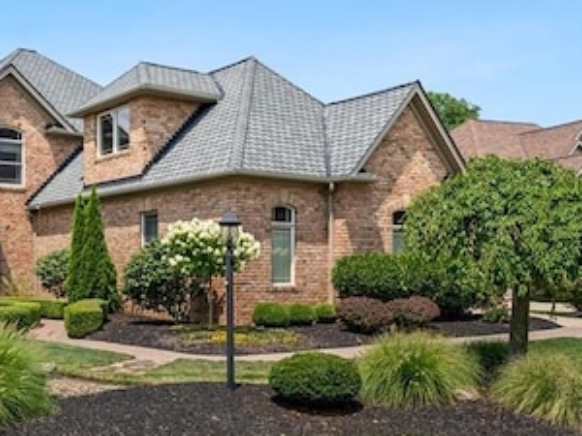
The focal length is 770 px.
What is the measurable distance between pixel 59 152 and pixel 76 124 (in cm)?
128

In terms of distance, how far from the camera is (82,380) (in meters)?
9.44

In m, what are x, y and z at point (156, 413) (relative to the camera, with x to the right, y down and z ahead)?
(-1.30, 1.90, 7.25)

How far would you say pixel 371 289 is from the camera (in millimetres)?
17297

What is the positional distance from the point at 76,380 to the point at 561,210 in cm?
600

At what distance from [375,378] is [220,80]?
14.6m

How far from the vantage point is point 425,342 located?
8748 millimetres

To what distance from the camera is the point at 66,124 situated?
24472 millimetres

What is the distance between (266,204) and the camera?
17346mm

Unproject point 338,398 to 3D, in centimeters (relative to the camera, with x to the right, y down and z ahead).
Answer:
(46, 179, 767)

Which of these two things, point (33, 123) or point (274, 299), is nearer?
point (274, 299)

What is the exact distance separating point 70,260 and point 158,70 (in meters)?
5.64

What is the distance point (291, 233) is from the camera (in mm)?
17854

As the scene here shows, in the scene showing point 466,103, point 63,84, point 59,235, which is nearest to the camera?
point 59,235

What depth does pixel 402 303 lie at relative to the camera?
1653 cm

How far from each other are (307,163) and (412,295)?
381 cm

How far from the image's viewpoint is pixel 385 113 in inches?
754

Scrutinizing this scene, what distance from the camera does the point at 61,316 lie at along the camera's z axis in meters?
19.0

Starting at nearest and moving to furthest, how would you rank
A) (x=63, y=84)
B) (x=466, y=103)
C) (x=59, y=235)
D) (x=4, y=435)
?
(x=4, y=435) → (x=59, y=235) → (x=63, y=84) → (x=466, y=103)

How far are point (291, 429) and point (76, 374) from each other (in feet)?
12.7

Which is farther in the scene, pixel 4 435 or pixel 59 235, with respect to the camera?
pixel 59 235

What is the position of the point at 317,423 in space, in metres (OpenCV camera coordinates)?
(0.25, 1.99, 7.45)
